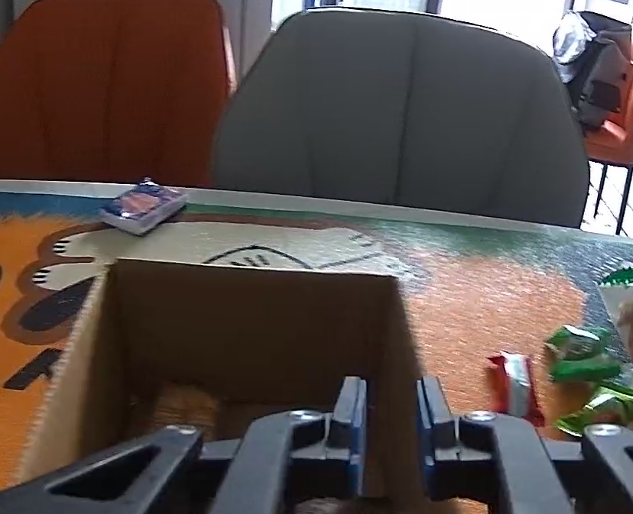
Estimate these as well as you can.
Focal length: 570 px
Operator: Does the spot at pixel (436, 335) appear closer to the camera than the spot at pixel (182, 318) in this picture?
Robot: Nope
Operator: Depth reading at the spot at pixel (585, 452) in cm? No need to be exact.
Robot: Approximately 9 cm
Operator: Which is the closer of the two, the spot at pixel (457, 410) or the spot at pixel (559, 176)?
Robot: The spot at pixel (457, 410)
